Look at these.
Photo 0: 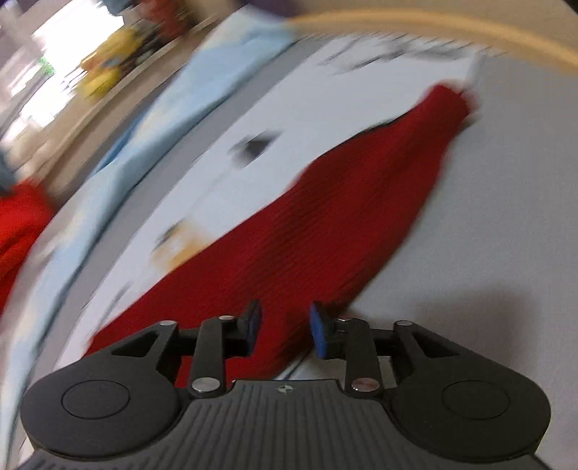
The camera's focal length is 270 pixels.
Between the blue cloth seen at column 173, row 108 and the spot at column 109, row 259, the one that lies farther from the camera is the blue cloth seen at column 173, row 108.
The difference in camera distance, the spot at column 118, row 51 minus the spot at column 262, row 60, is 24.5 cm.
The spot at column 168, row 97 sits 53.3 cm from the camera.
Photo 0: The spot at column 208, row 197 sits 33.2 cm from the camera.
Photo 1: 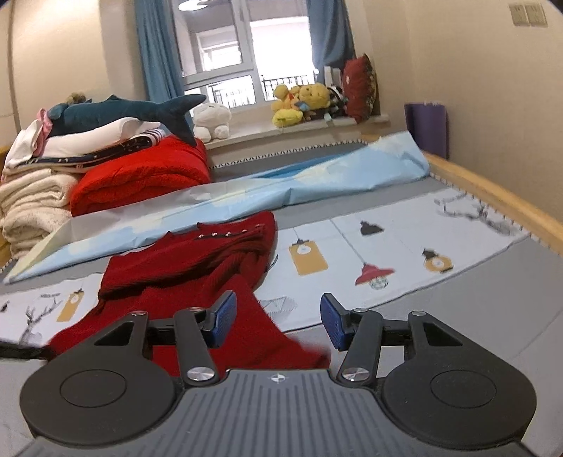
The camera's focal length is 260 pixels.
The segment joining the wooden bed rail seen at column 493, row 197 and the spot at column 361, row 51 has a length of 120.3 cm.
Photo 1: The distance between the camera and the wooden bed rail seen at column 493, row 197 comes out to 53.4 cm.
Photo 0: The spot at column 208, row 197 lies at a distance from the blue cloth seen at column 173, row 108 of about 32.3 cm.
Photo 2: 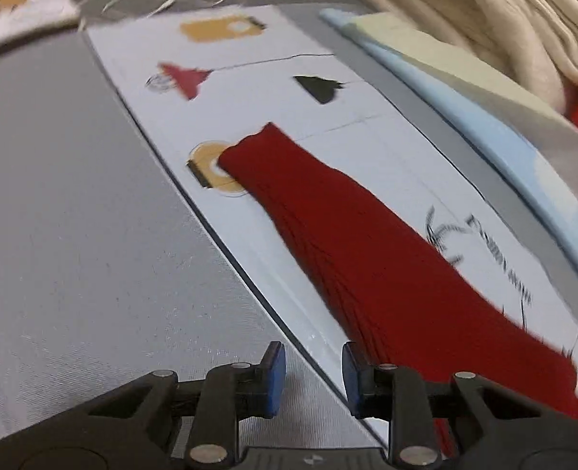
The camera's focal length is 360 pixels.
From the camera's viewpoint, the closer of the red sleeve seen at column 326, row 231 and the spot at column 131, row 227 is the spot at column 131, row 227.
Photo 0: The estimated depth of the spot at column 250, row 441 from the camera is 4.1 cm.
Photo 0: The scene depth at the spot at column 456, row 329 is 15.1 cm.
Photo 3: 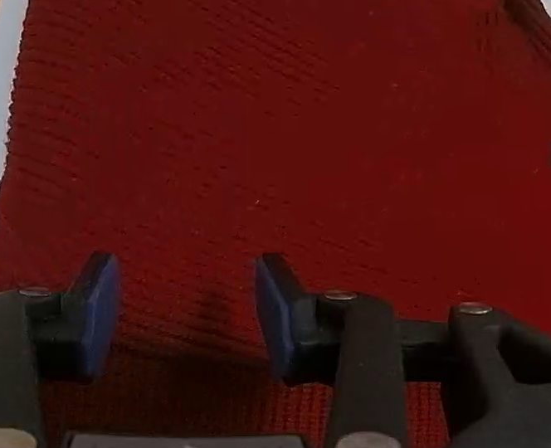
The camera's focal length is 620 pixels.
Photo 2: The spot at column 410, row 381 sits 9.0 cm from the camera.
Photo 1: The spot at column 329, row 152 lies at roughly 122.2 cm from the camera.
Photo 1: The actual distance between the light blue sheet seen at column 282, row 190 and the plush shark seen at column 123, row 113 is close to 76.2 cm.
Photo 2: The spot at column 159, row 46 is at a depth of 35.8 cm.
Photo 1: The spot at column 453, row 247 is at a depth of 45.9 cm.
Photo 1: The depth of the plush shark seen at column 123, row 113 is 87.3 cm.
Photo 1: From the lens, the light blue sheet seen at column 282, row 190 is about 77.5 cm away.
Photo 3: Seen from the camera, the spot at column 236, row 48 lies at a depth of 23.8 cm.
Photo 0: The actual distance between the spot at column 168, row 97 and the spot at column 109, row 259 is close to 40.4 cm.
